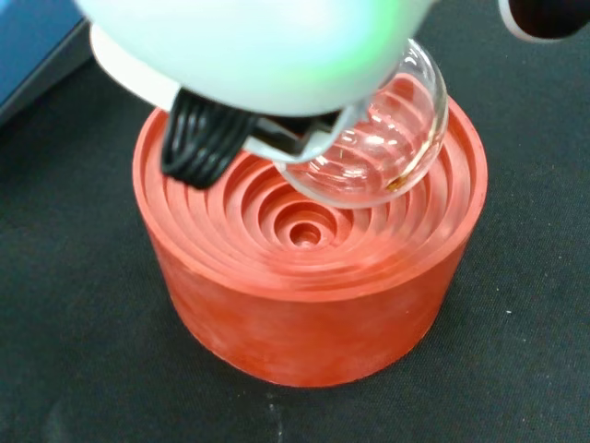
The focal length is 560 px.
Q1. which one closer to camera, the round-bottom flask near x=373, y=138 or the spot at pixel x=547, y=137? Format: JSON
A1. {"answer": "round-bottom flask near x=373, y=138"}

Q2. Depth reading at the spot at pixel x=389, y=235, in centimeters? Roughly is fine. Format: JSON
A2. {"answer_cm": 16}

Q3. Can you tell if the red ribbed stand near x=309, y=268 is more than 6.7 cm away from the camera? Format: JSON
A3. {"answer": true}

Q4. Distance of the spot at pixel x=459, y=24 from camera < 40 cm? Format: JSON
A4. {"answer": true}

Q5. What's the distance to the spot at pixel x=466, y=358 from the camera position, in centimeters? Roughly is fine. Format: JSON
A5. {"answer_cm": 17}

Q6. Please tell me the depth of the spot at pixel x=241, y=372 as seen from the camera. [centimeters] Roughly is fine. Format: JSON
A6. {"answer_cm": 17}

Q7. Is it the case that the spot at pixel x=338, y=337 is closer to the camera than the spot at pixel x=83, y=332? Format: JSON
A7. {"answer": true}

